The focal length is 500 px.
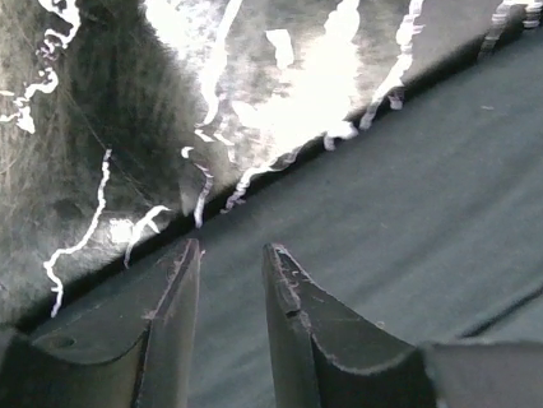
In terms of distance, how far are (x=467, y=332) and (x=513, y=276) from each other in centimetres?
3.6

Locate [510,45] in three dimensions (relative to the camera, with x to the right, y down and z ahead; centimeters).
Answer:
(8.3, -5.5, 17.6)

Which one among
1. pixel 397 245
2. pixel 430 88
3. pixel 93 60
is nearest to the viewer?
pixel 93 60

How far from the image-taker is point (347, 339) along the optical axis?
7.6cm

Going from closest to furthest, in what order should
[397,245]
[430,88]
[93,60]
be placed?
[93,60] < [430,88] < [397,245]

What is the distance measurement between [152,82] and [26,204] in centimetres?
5.1

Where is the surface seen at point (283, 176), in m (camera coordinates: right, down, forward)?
(0.004, -0.009, 0.167)

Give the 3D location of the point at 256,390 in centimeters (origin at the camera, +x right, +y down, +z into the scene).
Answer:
(-0.7, 8.1, 21.6)

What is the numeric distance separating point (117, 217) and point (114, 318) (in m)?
0.07

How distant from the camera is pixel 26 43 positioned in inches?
4.64

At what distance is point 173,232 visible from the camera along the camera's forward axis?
16.1 centimetres

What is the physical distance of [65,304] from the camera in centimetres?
15.9

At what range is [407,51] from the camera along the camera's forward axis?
0.16 metres

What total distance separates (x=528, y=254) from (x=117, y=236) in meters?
0.19

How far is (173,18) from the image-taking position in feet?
0.42

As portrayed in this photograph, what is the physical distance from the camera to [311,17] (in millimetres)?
143

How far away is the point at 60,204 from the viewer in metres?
0.14

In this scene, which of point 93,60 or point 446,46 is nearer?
point 93,60

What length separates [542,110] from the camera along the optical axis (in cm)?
19.8

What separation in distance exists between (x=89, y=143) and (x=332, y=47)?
0.08 meters

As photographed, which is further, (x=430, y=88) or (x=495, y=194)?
(x=495, y=194)
